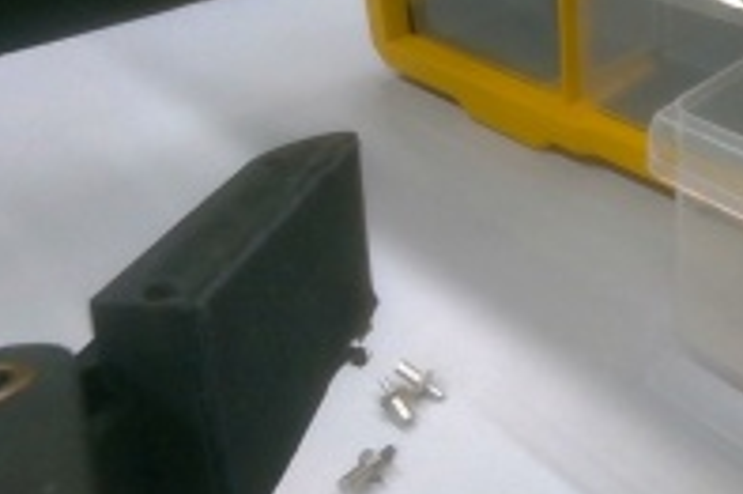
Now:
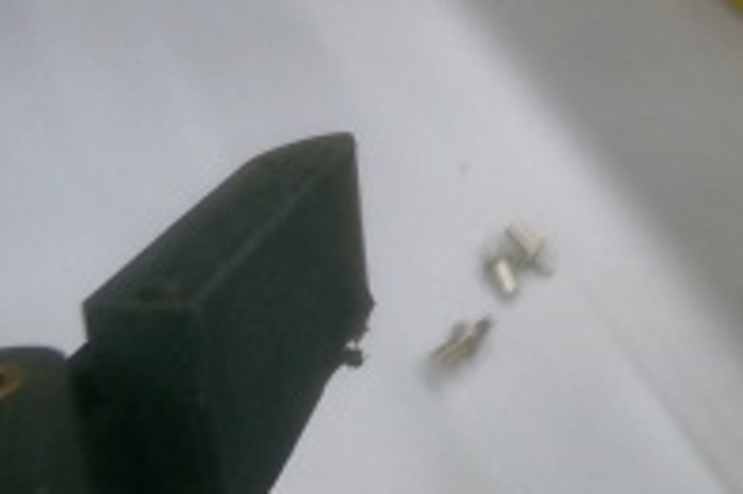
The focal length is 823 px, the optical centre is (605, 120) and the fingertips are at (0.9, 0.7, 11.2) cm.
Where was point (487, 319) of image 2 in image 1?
[391, 446]
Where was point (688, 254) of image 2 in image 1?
[562, 354]
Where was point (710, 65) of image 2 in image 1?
[561, 208]
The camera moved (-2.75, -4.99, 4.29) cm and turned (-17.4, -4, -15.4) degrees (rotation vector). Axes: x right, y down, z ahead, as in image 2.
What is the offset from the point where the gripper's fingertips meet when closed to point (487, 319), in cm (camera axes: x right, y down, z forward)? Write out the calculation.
Same point in image 1: (391, 446)
Lens distortion: small
Without the rotation = (391, 446) rotated by (17.4, 4, 15.4) degrees = (421, 126)
Parallax in y = 126 - 319 = -193 px
Pixels from centre = 126 - 120 = 6 px
Depth = (focal length × move down - pixels from centre × move ahead) / parallax = (823 × (-4.99) - 6 × 4.29) / (-193) = (-4106.77 - 25.74) / (-193) = -4132.51 / (-193) = 21.4 cm
Right of the camera = (x - centre x) × depth / focal length = (487 - 605) × 21.4 / 823 = -3.1 cm
Down from the camera = (y - centre y) × depth / focal length = (319 - 120) × 21.4 / 823 = 5.2 cm
From the fingertips = (right, down, depth) - fingertips = (-3.1, 5.2, 21.4) - (0.9, 0.7, 11.2) = (-4.0, 4.5, 10.2) cm
Is that point where the fingertips would close? no
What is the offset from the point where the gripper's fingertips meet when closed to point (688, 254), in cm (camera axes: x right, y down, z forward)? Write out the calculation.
Same point in image 1: (562, 354)
Lens distortion: small
Without the rotation = (562, 354) rotated by (17.4, 4, 15.4) degrees = (594, 89)
Parallax in y = 89 - 254 = -165 px
Pixels from centre = 89 - 120 = -31 px
Depth = (focal length × move down - pixels from centre × move ahead) / parallax = (823 × (-4.99) - (-31) × 4.29) / (-165) = (-4106.77 - (-132.99)) / (-165) = -3973.78 / (-165) = 24.1 cm
Right of the camera = (x - centre x) × depth / focal length = (688 - 605) × 24.1 / 823 = 2.4 cm
Down from the camera = (y - centre y) × depth / focal length = (254 - 120) × 24.1 / 823 = 3.9 cm
From the fingertips = (right, down, depth) - fingertips = (2.4, 3.9, 24.1) - (0.9, 0.7, 11.2) = (1.5, 3.2, 12.9) cm
Is that point where the fingertips would close? no
